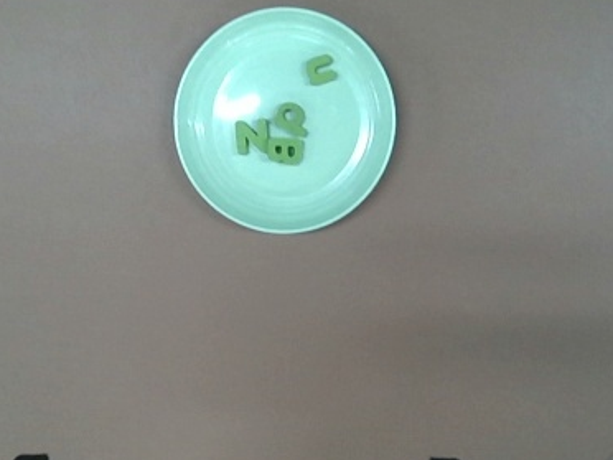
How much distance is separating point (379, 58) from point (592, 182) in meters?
0.23

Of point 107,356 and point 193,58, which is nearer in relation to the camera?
point 193,58

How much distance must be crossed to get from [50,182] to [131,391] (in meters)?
0.22

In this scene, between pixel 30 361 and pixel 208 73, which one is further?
pixel 30 361

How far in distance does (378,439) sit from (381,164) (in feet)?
0.90

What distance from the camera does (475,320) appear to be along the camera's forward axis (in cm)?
62.2

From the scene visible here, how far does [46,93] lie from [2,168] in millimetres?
86

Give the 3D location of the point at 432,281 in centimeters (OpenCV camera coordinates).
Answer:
(12.0, 4.9, 61.8)

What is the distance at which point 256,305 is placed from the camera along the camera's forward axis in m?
0.62

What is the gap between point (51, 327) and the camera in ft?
2.06

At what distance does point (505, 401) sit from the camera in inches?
24.86

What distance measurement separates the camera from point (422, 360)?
0.63 metres

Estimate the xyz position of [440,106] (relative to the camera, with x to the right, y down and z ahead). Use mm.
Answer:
(123, -113, 599)

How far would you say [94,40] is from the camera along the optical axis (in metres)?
0.59

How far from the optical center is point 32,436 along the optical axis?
64.2 centimetres

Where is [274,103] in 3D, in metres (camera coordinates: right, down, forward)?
(-0.030, -0.117, 0.594)

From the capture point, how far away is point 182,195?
0.61 m

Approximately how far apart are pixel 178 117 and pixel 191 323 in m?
0.20

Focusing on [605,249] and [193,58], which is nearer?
[193,58]

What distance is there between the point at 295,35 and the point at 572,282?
1.144ft

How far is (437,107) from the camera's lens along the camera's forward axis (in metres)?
0.60
